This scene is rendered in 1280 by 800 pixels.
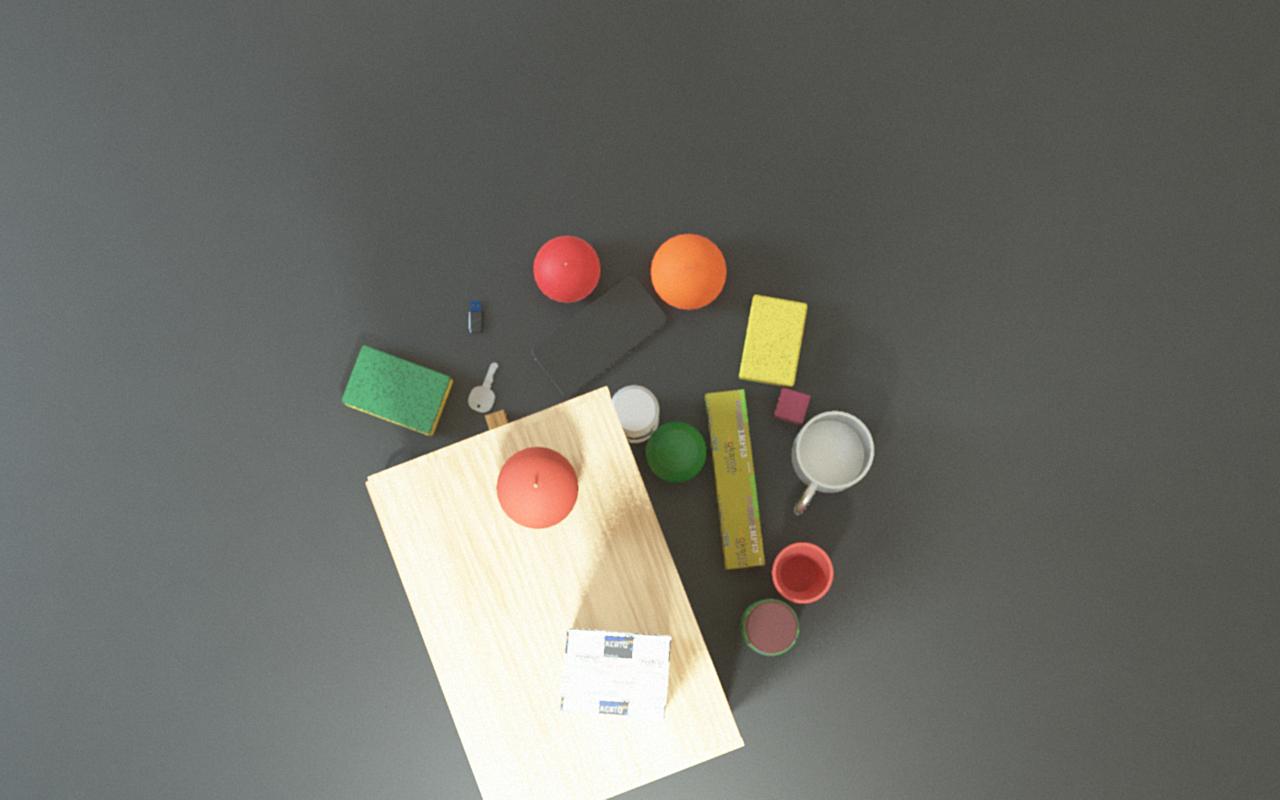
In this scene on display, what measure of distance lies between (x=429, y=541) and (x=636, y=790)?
0.671 metres

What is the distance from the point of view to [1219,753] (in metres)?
2.888

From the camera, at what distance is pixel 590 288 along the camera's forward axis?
9.474 feet

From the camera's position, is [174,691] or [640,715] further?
[174,691]

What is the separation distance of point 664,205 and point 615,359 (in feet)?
0.603

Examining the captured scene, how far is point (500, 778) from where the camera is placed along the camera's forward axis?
90.60 inches

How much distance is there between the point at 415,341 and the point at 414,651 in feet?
1.136

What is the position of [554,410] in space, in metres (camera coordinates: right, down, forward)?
(-0.076, 0.009, 2.327)

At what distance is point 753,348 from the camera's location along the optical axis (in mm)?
2894

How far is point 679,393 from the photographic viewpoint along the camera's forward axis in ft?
9.590

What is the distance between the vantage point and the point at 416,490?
7.619 feet

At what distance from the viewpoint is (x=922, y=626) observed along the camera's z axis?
2.901 meters

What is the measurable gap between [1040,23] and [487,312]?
70.6cm

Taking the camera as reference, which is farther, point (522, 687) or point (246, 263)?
point (246, 263)

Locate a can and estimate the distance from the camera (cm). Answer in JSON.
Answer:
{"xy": [636, 412], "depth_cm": 278.7}

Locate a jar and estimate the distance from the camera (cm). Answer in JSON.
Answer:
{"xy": [769, 627], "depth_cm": 279.6}

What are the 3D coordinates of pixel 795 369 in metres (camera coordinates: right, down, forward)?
(0.172, -0.034, 2.893)

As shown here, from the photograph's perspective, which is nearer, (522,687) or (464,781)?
(522,687)

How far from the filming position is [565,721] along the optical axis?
2305mm
